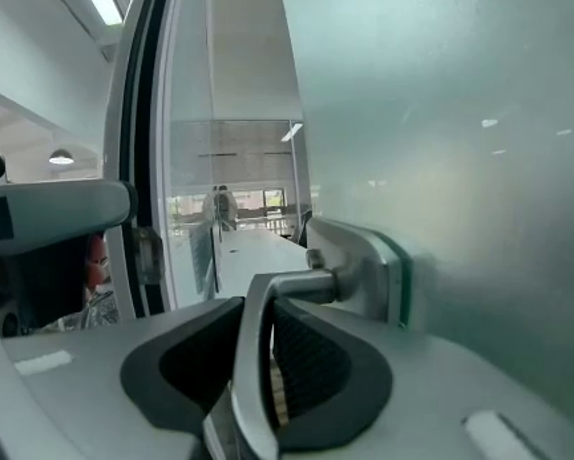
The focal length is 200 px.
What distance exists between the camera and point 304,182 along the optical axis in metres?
3.211

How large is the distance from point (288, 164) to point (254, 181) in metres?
0.633

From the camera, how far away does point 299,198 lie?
3.229 meters

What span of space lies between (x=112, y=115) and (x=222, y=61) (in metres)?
3.352

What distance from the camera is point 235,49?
232.5 centimetres

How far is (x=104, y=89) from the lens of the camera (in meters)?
2.008

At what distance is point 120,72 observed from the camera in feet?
0.559

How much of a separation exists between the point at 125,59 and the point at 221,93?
310.6 centimetres

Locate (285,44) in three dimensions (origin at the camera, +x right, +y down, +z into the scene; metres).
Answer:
(0.048, -3.050, 2.528)

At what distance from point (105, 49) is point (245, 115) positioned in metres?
2.670

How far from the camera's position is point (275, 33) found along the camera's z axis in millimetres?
2255

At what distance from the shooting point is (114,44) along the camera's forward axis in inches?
64.65

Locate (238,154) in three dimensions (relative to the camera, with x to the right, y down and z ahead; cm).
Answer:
(-74.7, -116.6, 292.0)

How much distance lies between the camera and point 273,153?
3.053 metres

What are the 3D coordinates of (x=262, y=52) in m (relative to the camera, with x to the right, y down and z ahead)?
(-0.335, -2.877, 2.524)

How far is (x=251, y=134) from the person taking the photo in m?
2.923
